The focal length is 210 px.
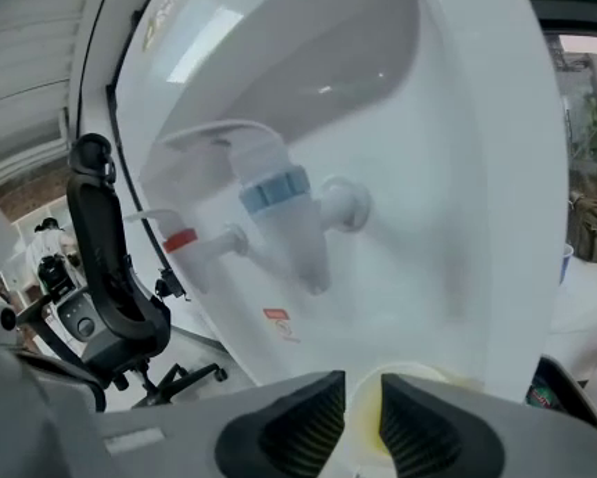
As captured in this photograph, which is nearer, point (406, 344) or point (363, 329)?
point (406, 344)

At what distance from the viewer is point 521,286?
0.154 feet

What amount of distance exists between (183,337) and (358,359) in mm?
1927

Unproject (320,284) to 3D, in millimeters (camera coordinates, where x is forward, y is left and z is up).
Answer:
(82, -8, -18)

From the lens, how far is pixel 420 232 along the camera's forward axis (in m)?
0.09

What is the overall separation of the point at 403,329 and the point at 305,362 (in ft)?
0.44

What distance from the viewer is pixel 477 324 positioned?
0.247ft

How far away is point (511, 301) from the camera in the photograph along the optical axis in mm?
51

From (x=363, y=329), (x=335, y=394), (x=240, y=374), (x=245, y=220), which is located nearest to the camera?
(x=335, y=394)

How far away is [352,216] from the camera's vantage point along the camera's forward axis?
10.8 centimetres

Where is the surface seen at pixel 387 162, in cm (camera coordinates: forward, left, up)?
(8.9, -3.8, 3.6)

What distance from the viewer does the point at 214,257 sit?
165mm

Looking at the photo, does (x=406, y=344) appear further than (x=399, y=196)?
Yes

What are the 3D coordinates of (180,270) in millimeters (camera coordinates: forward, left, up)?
(151, 86, -21)

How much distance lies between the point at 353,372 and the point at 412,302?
0.343 feet

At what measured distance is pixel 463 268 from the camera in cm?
7.6

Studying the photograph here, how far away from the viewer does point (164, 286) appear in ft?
4.73

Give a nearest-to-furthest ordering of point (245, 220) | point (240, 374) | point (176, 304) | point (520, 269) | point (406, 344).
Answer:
1. point (520, 269)
2. point (406, 344)
3. point (245, 220)
4. point (240, 374)
5. point (176, 304)

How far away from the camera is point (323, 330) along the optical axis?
0.16 m

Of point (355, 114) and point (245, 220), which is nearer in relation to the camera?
point (355, 114)

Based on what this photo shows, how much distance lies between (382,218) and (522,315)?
7.9cm

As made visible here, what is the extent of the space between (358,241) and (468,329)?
0.261ft

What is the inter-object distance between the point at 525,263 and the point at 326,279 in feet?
0.25
